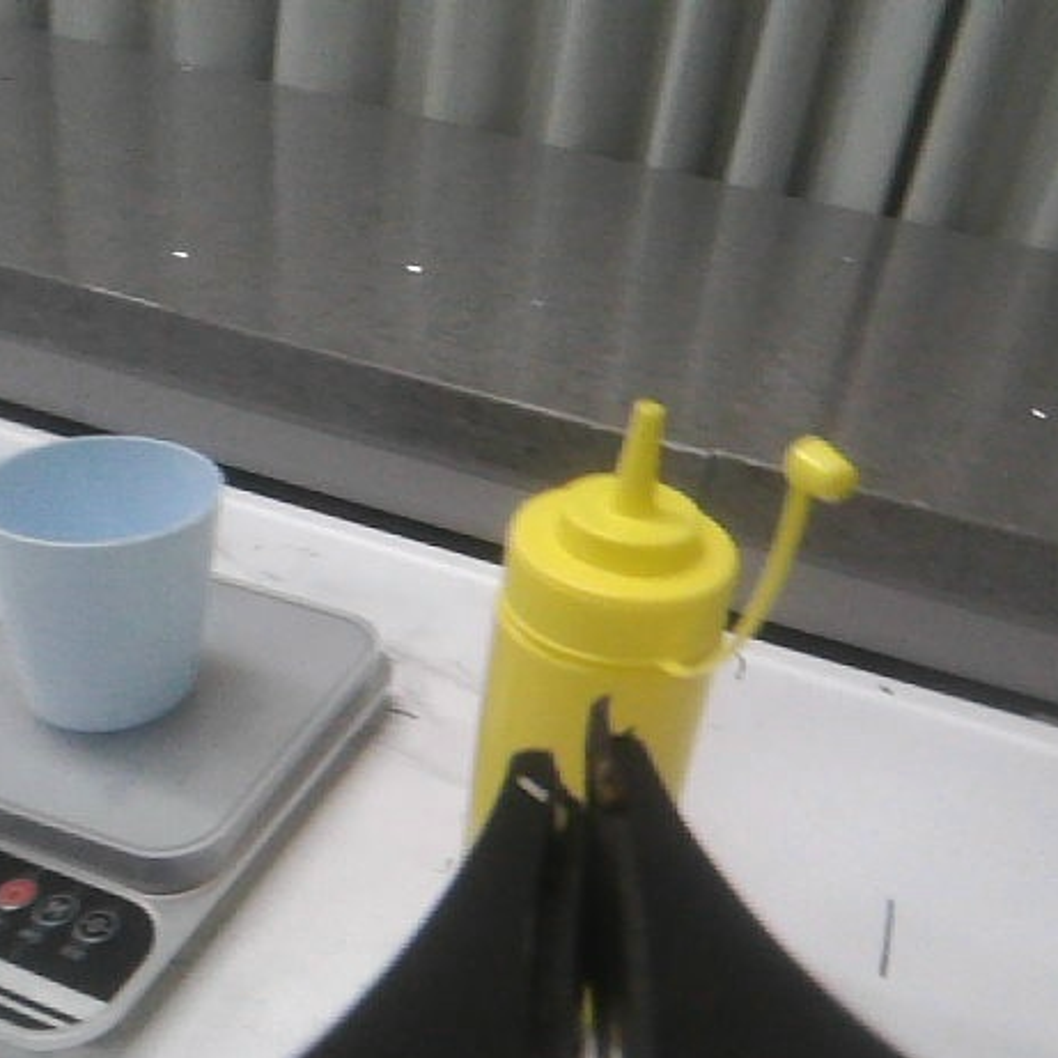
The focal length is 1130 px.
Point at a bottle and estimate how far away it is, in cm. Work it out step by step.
Location: (620, 574)
Edge pixels: (506, 555), (711, 674)
Apparent size = √((711 - 506)² + (674 - 555)²) = 237 px
Actual size ≈ 6.2 cm
Depth = focal length × actual size / apparent size = 1130 × 6.2 / 237 = 29.6 cm
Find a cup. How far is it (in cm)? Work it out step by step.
Location: (79, 522)
Edge pixels: (97, 437), (97, 730)
Apparent size = 730 - 437 = 293 px
Actual size ≈ 10.1 cm
Depth = focal length × actual size / apparent size = 1130 × 10.1 / 293 = 39.0 cm
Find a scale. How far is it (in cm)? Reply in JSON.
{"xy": [28, 870], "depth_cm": 35.4}
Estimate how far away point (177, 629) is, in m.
0.378
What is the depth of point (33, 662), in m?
0.371
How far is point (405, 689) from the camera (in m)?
0.493
